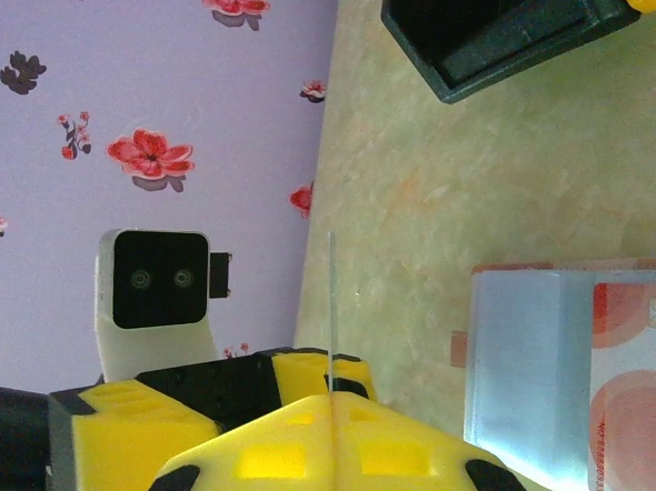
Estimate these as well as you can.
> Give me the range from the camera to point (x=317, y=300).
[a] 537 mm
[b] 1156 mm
[a] 537 mm
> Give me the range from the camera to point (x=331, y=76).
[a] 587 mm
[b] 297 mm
[a] 587 mm
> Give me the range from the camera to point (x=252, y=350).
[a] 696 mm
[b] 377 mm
[a] 696 mm
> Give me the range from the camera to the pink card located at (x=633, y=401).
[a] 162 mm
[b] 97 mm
[a] 162 mm
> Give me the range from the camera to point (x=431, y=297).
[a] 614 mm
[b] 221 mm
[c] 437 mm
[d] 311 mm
[d] 311 mm
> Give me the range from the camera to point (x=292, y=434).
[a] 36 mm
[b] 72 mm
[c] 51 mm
[b] 72 mm
